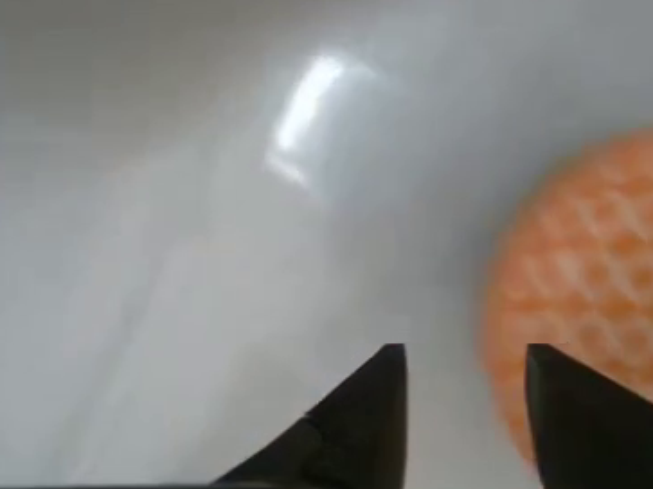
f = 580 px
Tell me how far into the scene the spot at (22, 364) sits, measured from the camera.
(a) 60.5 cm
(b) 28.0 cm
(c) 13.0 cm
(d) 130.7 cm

b

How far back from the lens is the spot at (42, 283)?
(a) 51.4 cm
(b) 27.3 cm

b

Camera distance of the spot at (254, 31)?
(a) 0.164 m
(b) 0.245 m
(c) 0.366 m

b

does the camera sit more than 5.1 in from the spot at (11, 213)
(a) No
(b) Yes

b

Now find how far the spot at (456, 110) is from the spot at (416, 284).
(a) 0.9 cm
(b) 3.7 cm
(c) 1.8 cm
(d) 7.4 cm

d

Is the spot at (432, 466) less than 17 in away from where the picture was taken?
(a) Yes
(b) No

a

